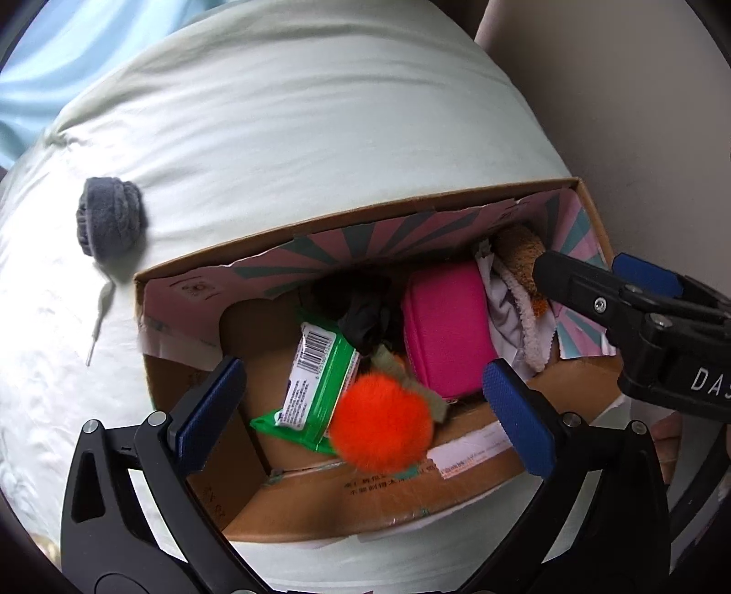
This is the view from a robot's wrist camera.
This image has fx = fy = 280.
Operator: Would the bed sheet at (319, 114) be more than 10 centimeters from the camera in this shot? Yes or no?
Robot: yes
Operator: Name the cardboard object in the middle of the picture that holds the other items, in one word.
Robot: Box
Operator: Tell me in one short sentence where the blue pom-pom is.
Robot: The pom-pom is actually orange, and it's at the front of the cardboard box.
Operator: In this photo, does the point at (292, 110) lie less than 10 centimeters from the point the shot was taken from? Yes or no?
Robot: no
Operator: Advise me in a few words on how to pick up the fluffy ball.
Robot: Grip it gently without crushing it.
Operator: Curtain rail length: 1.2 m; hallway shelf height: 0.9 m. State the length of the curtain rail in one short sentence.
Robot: The curtain rail is 1.2 m long.
Operator: Between the point at (233, 186) and the point at (558, 385), which is nearer the lens?
Robot: point at (558, 385)
